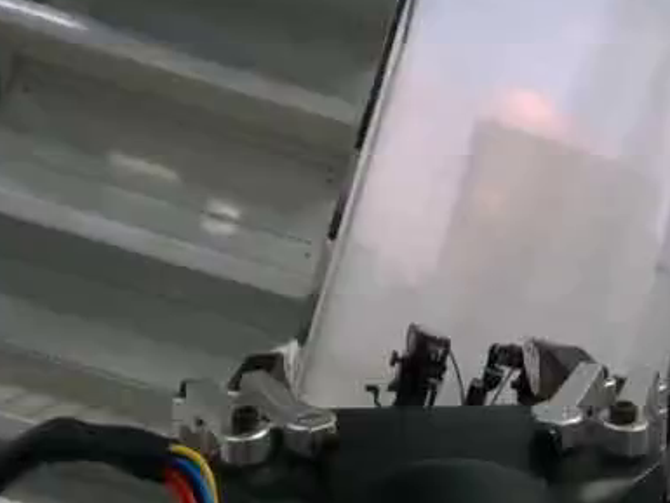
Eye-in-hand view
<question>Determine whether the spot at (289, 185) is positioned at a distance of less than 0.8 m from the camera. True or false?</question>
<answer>False.</answer>
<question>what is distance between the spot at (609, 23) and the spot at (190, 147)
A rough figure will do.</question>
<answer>1.3 m.</answer>
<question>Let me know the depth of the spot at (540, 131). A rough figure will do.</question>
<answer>1.7 m.</answer>
